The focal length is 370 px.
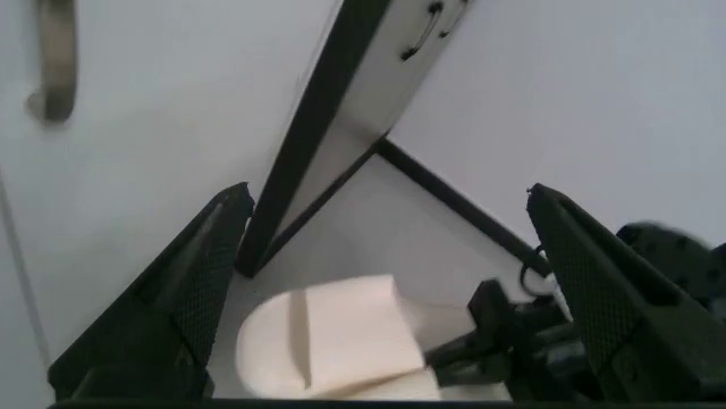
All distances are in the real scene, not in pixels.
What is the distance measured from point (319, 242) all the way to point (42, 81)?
3.150ft

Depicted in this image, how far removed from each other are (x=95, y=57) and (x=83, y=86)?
0.58 inches

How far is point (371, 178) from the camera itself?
1.16m

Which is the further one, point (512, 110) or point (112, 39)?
point (512, 110)

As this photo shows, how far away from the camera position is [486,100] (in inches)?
40.77

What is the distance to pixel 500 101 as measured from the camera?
106.5 cm

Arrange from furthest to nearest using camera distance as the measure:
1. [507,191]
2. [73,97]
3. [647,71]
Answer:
[507,191], [647,71], [73,97]

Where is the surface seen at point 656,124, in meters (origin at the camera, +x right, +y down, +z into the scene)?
(0.680, -0.190, 0.826)

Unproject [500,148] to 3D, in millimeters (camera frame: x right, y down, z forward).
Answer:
(418, -176, 1082)

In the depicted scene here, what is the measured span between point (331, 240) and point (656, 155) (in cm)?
85.5

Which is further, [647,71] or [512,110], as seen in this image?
[512,110]

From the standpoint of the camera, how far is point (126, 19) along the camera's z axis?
17.3cm

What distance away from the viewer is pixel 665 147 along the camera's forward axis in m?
0.83

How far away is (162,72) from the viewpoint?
0.683ft

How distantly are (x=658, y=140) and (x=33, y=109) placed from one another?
42.45 inches

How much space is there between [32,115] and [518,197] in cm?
106.7

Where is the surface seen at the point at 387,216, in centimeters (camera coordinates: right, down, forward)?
(8.3, 2.5, 109.8)

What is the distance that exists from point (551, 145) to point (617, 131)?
0.948 feet

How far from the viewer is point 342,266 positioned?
1080mm

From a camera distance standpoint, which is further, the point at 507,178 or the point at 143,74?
the point at 507,178

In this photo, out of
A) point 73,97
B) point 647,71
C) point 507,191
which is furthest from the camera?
point 507,191

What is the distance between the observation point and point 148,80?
0.657 ft

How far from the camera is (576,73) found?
3.198 ft
